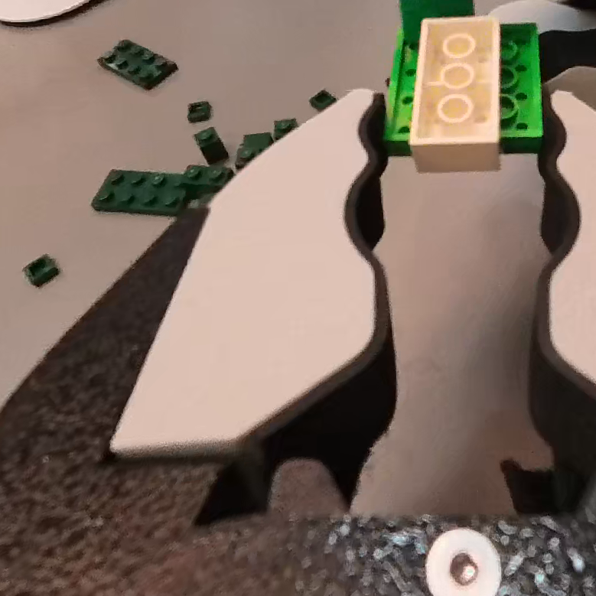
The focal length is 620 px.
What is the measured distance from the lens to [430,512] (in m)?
0.165

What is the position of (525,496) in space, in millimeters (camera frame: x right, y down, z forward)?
(57, 48, 160)

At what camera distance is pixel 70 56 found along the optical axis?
0.288 meters

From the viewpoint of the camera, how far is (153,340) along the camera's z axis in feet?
0.272

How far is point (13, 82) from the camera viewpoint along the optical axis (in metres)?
0.286

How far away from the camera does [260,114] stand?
0.244m

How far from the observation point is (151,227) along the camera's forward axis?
23.0cm

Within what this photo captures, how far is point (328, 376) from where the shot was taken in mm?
74

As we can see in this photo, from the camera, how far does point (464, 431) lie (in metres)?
0.171

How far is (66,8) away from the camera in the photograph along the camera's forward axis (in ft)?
0.988

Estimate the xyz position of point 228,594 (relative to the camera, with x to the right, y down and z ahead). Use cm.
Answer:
(-0.4, 2.2, 5.8)
